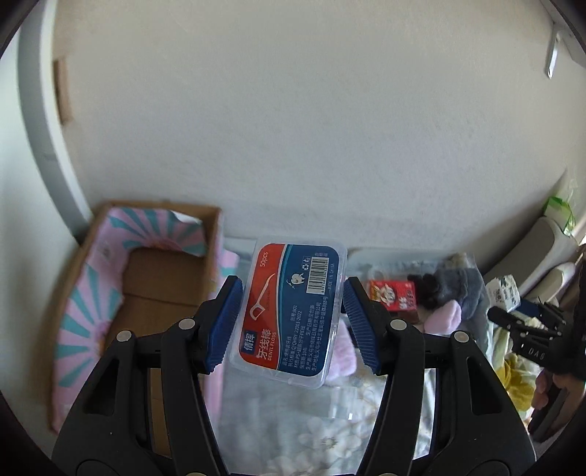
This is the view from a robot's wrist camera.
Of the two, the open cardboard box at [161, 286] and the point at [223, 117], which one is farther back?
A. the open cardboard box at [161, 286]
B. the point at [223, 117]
A
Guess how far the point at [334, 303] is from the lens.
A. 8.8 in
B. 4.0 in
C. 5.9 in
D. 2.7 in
B
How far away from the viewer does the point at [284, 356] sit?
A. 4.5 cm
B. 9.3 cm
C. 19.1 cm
B
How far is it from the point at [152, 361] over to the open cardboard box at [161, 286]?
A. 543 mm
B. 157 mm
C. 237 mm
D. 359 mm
C
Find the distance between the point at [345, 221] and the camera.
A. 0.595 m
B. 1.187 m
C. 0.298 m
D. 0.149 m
C
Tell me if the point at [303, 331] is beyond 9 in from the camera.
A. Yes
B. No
B
